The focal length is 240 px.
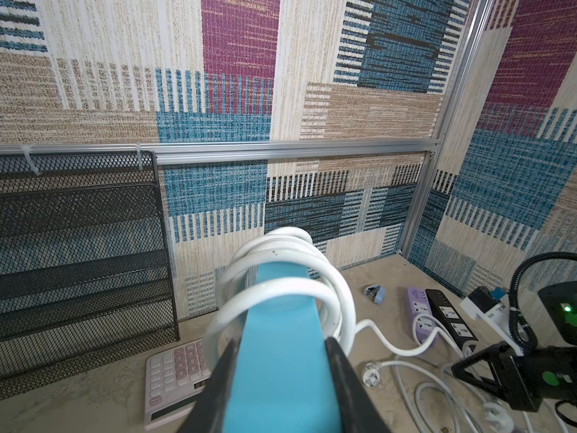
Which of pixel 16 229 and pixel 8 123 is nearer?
pixel 8 123

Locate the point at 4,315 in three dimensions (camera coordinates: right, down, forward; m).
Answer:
(-0.438, 0.144, 0.366)

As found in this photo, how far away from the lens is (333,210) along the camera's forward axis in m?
0.678

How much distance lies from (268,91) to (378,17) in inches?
11.50

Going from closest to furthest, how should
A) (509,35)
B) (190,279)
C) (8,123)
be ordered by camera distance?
(8,123) → (190,279) → (509,35)

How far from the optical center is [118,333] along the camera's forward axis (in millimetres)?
462

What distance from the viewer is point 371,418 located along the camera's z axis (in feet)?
0.231

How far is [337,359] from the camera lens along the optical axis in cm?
8.5

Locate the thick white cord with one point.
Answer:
(288, 258)

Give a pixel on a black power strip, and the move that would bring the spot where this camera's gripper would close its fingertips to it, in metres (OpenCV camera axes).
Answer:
(451, 319), offset (0.403, 0.188, 0.514)

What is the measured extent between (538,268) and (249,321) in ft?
2.674

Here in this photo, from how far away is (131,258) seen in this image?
0.437 meters

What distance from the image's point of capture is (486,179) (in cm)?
67.7

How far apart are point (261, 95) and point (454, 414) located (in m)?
0.648

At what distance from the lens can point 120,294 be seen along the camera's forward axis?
1.459 feet

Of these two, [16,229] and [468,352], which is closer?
[16,229]

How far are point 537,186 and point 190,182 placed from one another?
0.794 meters

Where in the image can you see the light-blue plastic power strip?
[280, 382]

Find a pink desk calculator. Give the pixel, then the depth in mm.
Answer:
(177, 375), 446 mm

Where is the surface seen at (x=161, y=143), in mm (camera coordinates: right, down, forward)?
(-203, -109, 380)

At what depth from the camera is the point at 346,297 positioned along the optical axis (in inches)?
5.40
